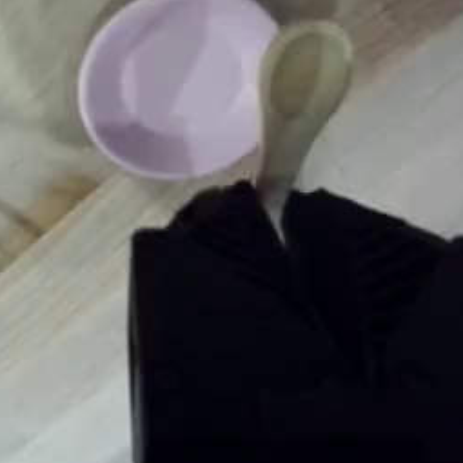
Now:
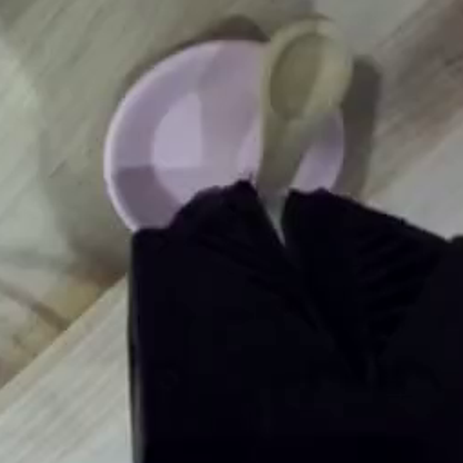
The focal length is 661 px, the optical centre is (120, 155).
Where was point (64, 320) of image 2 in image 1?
[40, 228]
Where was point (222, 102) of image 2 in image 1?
[185, 38]
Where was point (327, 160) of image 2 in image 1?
hidden
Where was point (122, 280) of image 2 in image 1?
[92, 193]
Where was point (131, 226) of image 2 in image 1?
[101, 146]
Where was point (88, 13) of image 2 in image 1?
out of view
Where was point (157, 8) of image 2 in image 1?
out of view
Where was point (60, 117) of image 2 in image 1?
[39, 47]
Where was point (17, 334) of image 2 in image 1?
out of view
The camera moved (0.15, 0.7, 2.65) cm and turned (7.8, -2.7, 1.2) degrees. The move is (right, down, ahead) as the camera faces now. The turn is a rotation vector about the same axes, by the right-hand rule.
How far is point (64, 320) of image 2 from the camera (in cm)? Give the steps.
In image 1: (40, 228)
Lens distortion: small
With the camera's turn undone = (40, 228) rotated by (-7.8, 2.7, -1.2) degrees = (72, 322)
Parallax in x = 72 - 64 = 8 px, too small to triangulate
Depth by eye ≈ 25.0 cm
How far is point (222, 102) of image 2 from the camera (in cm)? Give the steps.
In image 1: (185, 38)
Lens distortion: small
With the camera's turn undone = (185, 38) rotated by (-7.8, 2.7, -1.2) degrees = (214, 127)
Parallax in y = 127 - 102 = 25 px
Pixels from centre = 127 - 155 = -28 px
Depth = (focal length · move down - pixels from centre · move ahead) / parallax = (661 · 0.7 - (-28) · 2.65) / 25 = (462.7 - (-74.2)) / 25 = 536.9 / 25 = 21.5 cm
